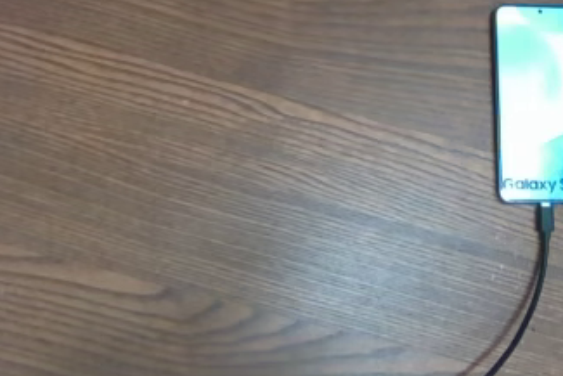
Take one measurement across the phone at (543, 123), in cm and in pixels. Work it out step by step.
Actual size ~ 15.5 cm
Edges: (539, 6), (546, 202)
Size in the image = sqrt((546 - 539)**2 + (202 - 6)**2) = 196 px
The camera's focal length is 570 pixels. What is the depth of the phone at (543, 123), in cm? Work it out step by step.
Depth = focal length * actual size / size in the image = 570 * 15.5 / 196 = 45.1 cm
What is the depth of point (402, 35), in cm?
44.0
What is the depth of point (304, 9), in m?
0.44
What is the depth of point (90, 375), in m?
0.41
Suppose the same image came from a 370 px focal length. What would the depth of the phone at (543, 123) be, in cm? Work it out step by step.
Depth = focal length * actual size / size in the image = 370 * 15.5 / 196 = 29.3 cm
